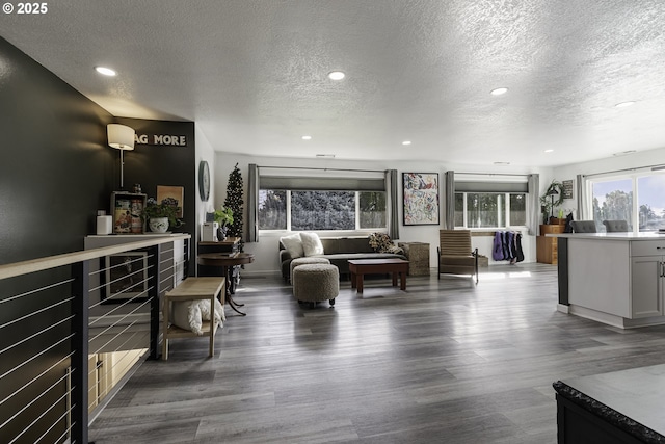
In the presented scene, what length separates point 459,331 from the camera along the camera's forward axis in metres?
3.18

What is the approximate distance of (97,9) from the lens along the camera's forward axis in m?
1.94

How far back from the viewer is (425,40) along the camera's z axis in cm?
229

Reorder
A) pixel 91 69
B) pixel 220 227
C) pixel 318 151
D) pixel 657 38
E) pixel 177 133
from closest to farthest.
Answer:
1. pixel 657 38
2. pixel 91 69
3. pixel 177 133
4. pixel 220 227
5. pixel 318 151

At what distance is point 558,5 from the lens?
6.31ft

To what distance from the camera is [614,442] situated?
1.63 ft

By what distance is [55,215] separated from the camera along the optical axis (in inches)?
112

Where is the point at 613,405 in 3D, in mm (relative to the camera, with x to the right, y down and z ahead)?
(472, 307, 521)

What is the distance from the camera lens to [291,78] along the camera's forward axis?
2914 mm

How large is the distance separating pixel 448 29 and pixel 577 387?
2.31 meters

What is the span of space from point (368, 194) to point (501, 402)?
224 inches

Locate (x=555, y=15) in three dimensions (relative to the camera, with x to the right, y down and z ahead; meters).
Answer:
(1.44, -1.34, 2.01)

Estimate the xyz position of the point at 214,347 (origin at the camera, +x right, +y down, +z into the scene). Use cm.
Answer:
(-107, 114, 281)

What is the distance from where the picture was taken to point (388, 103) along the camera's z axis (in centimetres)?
359

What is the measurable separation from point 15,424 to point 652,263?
6.03m

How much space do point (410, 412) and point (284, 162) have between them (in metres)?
5.64

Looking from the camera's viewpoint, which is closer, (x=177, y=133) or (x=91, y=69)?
(x=91, y=69)

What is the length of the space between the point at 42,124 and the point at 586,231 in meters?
6.49

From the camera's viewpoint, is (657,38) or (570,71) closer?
(657,38)

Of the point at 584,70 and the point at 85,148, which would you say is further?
the point at 85,148

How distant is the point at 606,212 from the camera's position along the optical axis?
721cm

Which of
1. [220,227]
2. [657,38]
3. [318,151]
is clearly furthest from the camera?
[318,151]

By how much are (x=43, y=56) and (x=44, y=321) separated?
7.34 feet
